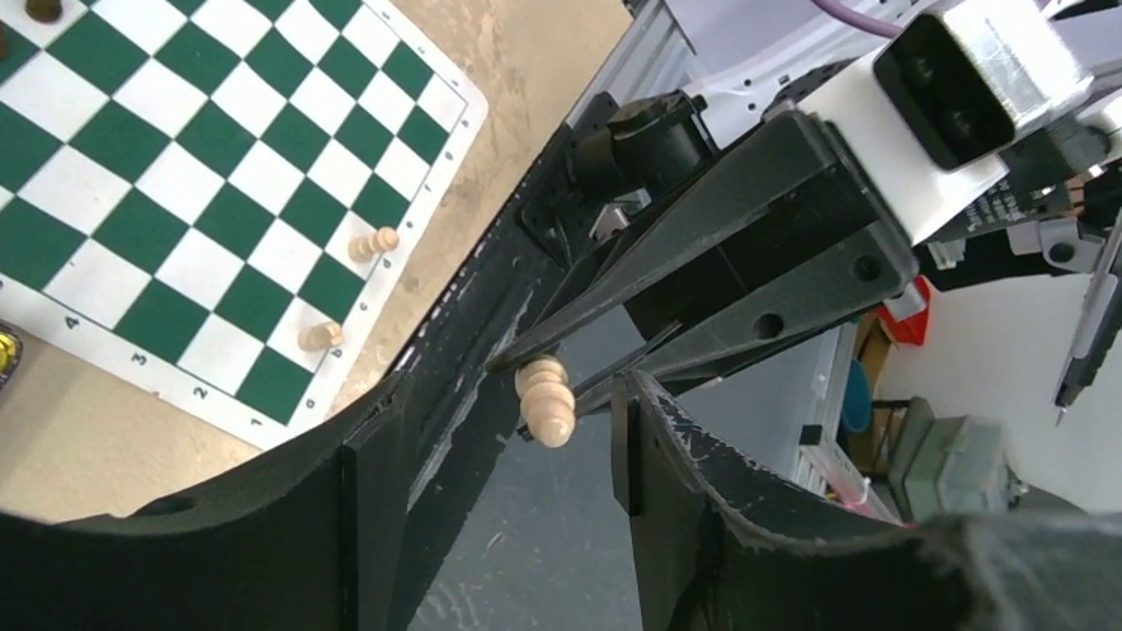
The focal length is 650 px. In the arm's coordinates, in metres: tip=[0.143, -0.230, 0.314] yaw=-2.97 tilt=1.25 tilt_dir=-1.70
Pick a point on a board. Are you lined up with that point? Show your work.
Board: pixel (231, 118)
Going straight down, the gripper lands at: (183, 436)
Offset right in the picture ≈ -0.005 m (measured in the arm's xy plane; from this camera angle, the point appears right of the landing spot)
Offset up in the picture ≈ 0.196 m
Picture right, in the arm's axes = (cos(yaw), sin(yaw)) = (cos(-2.97), sin(-2.97)) = (-0.985, -0.171)
Picture up, in the arm's axes = (-sin(yaw), cos(yaw)) = (0.171, -0.985)
Move = offset right × picture right + offset up × picture up = -0.005 × (-0.985, -0.171) + 0.196 × (0.171, -0.985) = (0.038, -0.192) m
Target = tip + move = (0.143, -0.230) + (0.038, -0.192) = (0.181, -0.422) m
Length of the move = √(0.038² + (-0.192)²) = 0.196 m
Lined up (within 0.02 m)? 0.196 ≥ 0.02, so no
